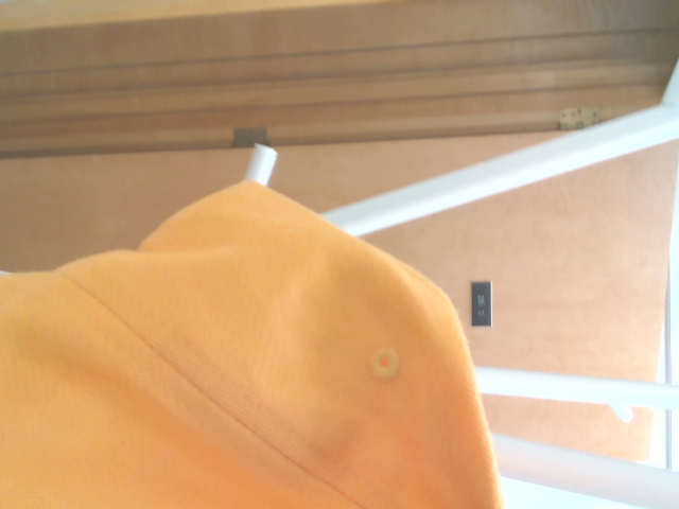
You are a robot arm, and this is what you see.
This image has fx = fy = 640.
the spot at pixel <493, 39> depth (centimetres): 134
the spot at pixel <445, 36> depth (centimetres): 136
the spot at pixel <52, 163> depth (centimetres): 143
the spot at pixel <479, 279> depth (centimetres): 144
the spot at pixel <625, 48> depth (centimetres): 130
